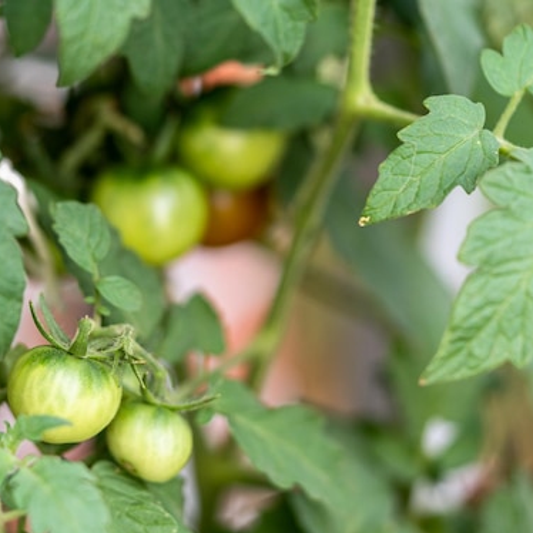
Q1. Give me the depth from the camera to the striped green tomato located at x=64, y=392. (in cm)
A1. 48.4 centimeters

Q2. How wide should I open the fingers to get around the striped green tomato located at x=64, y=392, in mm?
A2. 35 millimeters

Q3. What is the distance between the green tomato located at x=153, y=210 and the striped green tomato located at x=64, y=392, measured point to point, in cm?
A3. 19.4 centimeters

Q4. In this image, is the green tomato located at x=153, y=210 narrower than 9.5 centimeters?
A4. Yes

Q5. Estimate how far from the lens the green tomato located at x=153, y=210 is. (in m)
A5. 0.665 meters

